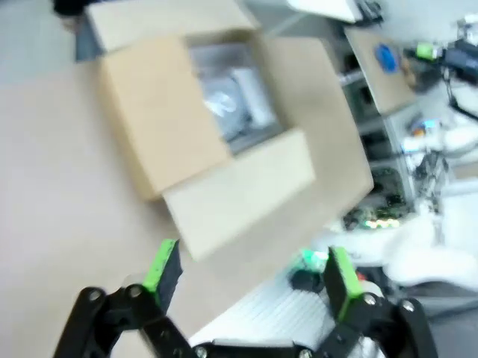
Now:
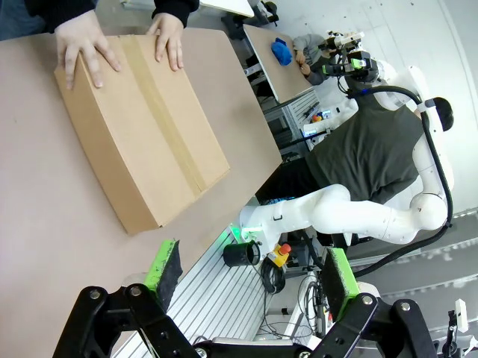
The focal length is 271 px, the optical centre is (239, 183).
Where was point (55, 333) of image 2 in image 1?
hidden
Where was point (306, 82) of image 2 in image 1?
[410, 92]
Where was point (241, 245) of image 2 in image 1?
[314, 272]
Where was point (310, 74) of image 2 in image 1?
[415, 85]
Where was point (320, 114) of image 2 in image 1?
[422, 127]
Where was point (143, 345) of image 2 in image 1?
hidden
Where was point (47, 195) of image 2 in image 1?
[109, 220]
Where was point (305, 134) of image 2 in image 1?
[405, 150]
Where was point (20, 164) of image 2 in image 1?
[84, 190]
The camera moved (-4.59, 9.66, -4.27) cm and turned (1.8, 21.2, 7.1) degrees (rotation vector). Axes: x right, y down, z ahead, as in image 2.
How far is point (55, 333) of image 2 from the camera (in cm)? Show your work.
In image 1: hidden, so can't triangulate
Estimated depth ≈ 30.9 cm
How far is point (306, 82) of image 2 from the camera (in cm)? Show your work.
In image 1: (410, 92)
Lens distortion: too large to triangulate
Estimated depth ≈ 230.5 cm
